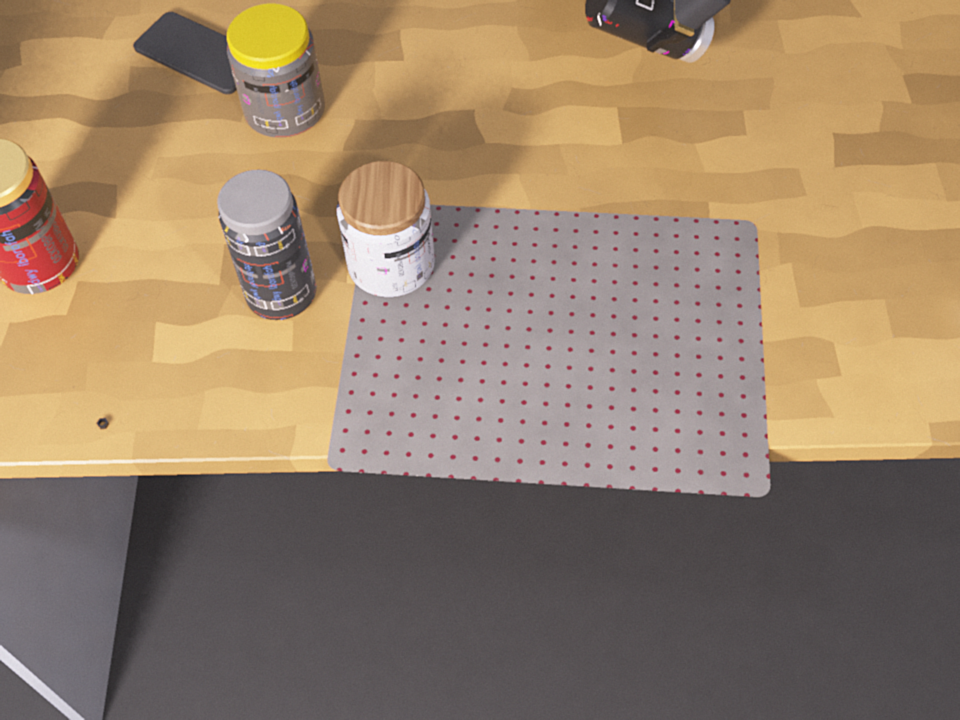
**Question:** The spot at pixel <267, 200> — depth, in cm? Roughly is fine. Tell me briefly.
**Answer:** 107 cm, roughly.

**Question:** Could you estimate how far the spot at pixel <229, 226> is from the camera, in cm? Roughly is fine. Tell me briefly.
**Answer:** Roughly 107 cm.

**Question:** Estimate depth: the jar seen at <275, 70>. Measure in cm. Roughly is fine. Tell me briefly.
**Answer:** It's 122 cm away.

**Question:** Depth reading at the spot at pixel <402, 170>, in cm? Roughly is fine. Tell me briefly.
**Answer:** About 113 cm.

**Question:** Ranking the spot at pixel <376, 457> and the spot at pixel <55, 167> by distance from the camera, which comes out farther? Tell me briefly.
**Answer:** I'd go with the spot at pixel <55, 167>.

